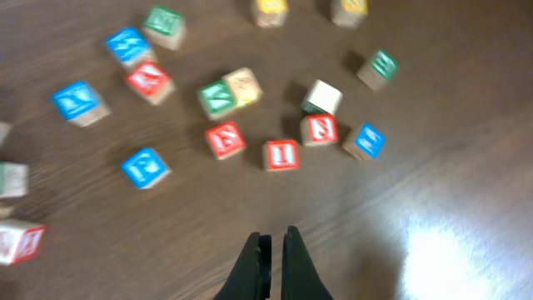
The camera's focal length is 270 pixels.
1. At what distance from the camera does the red-printed block at 226,142 appear?
a) 28.4 cm
b) 60.5 cm
a)
2. The red-printed block at 226,142 — how wide is it in reality?
a) 3.5 cm
b) 8.6 cm
c) 5.5 cm
d) 2.2 cm
a)
3. Width of the blue-printed cube at 128,45 please.
a) 0.9 cm
b) 2.2 cm
c) 3.4 cm
d) 1.4 cm
c)
4. Estimate the true distance between the blue-printed cube at 128,45 and the red-printed block at 226,142.
a) 14.3 cm
b) 48.3 cm
c) 26.2 cm
a)
